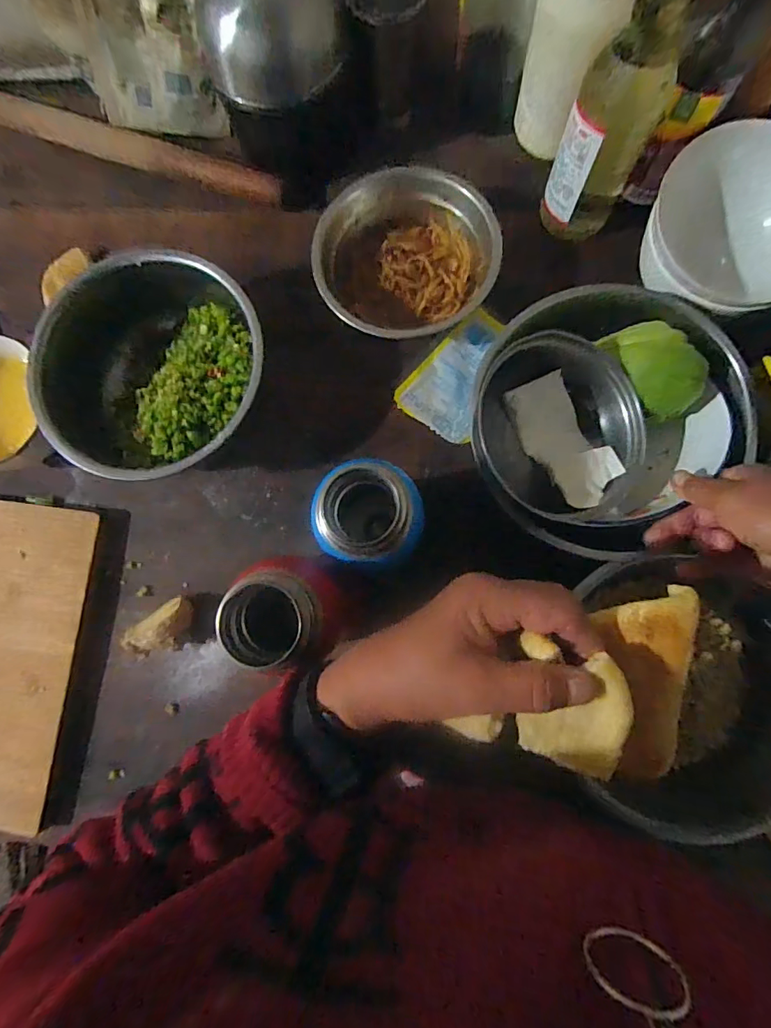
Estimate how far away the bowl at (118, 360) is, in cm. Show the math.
Opposite edges: (28, 361), (264, 361)
Physical span ≈ 21.7 cm
Span in pixels = 264 − 28 = 236 px
Focal length ≈ 470 px
Depth = focal length × physical span / span in pixels = 470 × 21.7 / 236 = 43.2 cm
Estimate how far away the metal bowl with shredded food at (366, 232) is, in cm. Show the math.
Opposite edges: (310, 252), (503, 252)
Physical span ≈ 18.1 cm
Span in pixels = 503 − 310 = 193 px
Depth = focal length × physical span / span in pixels = 470 × 18.1 / 193 = 44.1 cm
